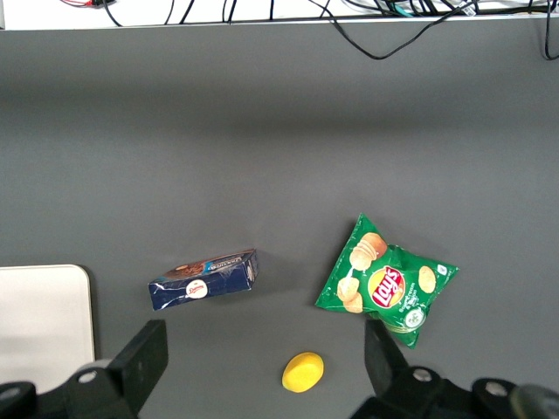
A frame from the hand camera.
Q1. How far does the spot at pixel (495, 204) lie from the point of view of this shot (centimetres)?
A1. 62.8 cm

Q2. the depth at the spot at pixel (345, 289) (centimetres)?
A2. 58.5 cm

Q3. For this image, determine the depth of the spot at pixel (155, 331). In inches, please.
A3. 5.1 in

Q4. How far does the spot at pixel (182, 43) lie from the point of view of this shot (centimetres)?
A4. 61.3 cm

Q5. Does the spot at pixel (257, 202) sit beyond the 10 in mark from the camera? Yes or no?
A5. yes

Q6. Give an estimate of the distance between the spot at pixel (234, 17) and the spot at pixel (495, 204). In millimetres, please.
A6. 573 mm

